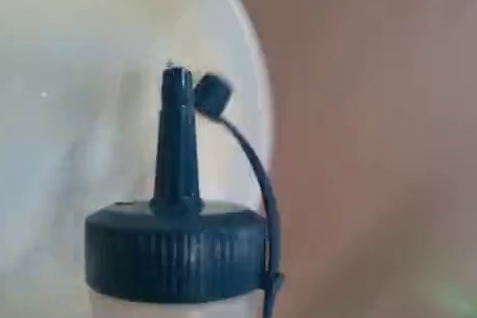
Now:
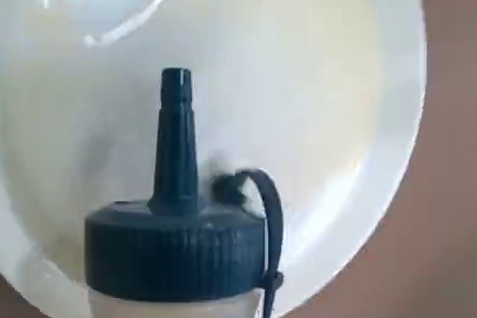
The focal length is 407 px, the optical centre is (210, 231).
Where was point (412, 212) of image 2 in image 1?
[293, 217]
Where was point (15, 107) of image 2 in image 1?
out of view
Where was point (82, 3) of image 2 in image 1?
out of view
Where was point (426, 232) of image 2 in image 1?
[312, 234]
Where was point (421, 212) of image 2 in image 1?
[304, 216]
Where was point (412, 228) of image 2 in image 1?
[296, 232]
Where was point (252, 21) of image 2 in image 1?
[54, 31]
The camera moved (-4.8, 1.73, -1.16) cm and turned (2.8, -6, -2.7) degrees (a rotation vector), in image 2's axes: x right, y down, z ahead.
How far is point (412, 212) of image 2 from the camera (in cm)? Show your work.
Match in image 1: (293, 217)
Lens distortion: small
With the camera's turn undone = (293, 217) rotated by (-2.8, 6, 2.7) degrees = (339, 242)
Shift in x = 339 - 412 = -73 px
Pixels from centre = 339 - 210 = 129 px
Depth = (focal length * move right - pixels from centre * move ahead) / shift = (407 * (-4.8) - 129 * (-1.16)) / (-73) = (-1953.6 - (-149.64)) / (-73) = -1803.96 / (-73) = 24.7 cm
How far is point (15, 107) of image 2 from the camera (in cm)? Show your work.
Match in image 1: out of view, so can't triangulate
Estimated depth: about 12.8 cm
